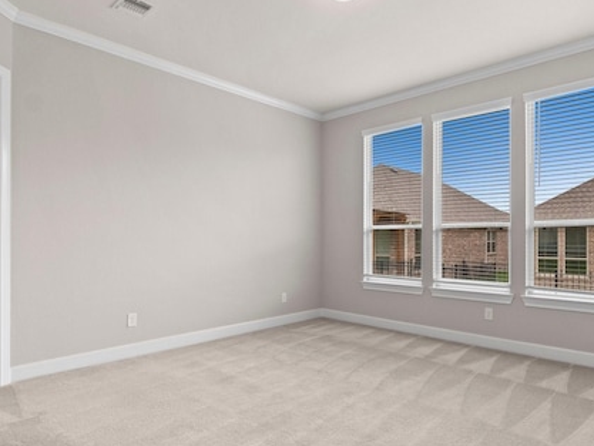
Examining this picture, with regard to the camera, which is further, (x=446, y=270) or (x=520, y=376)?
(x=446, y=270)

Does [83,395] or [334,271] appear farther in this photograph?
[334,271]

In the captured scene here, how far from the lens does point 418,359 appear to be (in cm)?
402

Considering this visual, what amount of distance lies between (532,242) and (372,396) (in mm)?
2410

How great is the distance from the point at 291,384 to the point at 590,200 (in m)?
3.22

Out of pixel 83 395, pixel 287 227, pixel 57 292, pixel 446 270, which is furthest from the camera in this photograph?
pixel 287 227

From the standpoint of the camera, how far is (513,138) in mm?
4322

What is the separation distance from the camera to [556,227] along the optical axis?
4.01 metres

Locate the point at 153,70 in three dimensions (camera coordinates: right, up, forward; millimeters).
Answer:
(-1461, 1560, 4566)

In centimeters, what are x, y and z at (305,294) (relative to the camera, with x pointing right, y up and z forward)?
(14, -104, 609)

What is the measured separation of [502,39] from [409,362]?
314 cm

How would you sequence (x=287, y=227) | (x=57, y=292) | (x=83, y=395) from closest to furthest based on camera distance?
(x=83, y=395), (x=57, y=292), (x=287, y=227)

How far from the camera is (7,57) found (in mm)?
3641

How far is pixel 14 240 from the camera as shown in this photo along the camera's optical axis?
365cm

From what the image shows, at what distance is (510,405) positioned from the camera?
9.41 feet

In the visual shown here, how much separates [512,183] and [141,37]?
154 inches

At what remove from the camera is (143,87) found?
4.49m

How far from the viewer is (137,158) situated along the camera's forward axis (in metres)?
4.43

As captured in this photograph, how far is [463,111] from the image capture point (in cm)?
474

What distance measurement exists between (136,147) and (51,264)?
1.36 m

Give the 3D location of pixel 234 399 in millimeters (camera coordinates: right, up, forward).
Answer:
(-456, -1317, 3126)

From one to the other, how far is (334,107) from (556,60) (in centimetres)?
285
